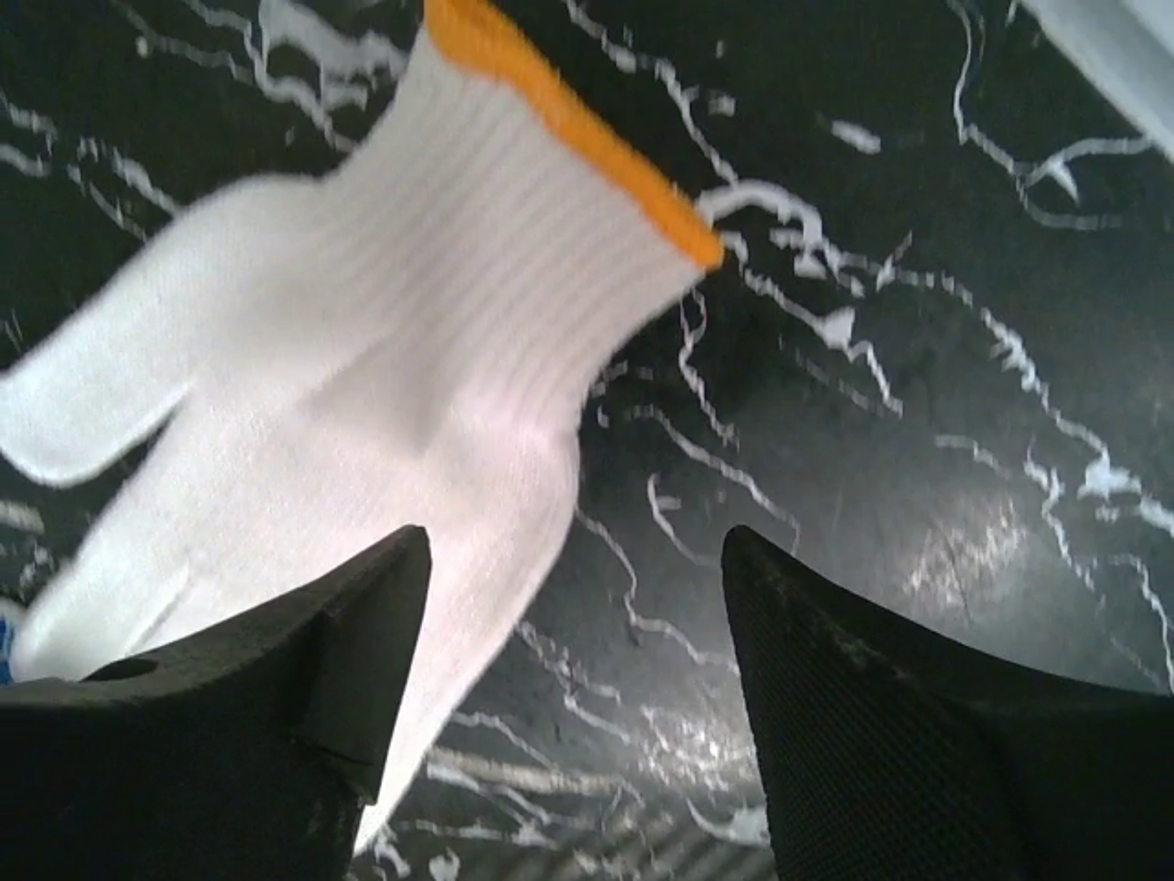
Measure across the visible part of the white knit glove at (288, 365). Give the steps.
Real span ≈ 12.4 cm
Endpoints: (133, 261), (559, 548)
Span in the image = √((559 - 133)² + (548 - 261)²) = 514 px
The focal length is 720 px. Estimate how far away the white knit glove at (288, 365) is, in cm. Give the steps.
Distance = focal length × real span / span in the image = 720 × 12.4 / 514 = 17.4 cm
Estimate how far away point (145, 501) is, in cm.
19.1
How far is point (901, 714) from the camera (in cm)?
6.8
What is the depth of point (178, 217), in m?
0.172
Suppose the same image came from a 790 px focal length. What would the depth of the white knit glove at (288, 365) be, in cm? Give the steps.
Distance = focal length × real span / span in the image = 790 × 12.4 / 514 = 19.1 cm
